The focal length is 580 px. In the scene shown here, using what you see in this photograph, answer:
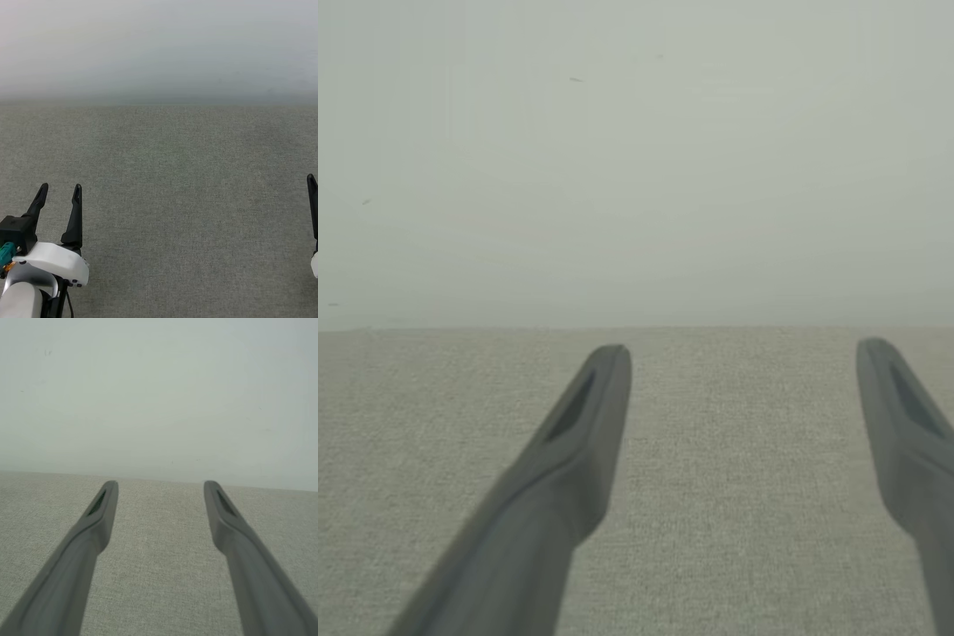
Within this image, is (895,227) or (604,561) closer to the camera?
(604,561)

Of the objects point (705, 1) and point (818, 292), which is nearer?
point (705, 1)

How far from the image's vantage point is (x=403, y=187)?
600 millimetres

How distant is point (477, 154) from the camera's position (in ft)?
1.89

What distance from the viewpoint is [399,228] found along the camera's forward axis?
2.033 ft

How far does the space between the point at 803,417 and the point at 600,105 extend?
0.36 metres

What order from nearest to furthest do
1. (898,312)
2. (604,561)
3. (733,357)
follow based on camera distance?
(604,561)
(733,357)
(898,312)

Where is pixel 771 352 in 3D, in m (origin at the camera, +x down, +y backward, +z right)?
(0.025, -0.404, 0.096)

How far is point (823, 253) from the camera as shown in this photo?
57.8 cm

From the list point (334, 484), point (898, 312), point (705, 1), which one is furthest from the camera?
point (898, 312)

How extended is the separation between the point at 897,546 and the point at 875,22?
1.484 feet

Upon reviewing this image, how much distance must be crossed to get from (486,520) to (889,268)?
585 millimetres

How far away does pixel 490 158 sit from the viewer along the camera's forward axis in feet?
1.89

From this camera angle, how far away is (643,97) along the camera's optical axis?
1.754 ft

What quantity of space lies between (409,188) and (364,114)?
7.2 cm

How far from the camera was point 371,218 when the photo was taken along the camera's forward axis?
61.7 centimetres

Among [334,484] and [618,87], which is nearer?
[334,484]

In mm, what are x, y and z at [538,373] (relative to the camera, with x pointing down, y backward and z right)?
(36, -395, -61)

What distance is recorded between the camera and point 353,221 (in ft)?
2.04

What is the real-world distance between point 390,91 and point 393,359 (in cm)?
26.8

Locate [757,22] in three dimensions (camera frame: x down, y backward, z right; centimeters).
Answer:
(-26.2, -49.4, 10.4)

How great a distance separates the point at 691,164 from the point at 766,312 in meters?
0.18

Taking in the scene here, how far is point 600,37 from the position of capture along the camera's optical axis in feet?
1.70
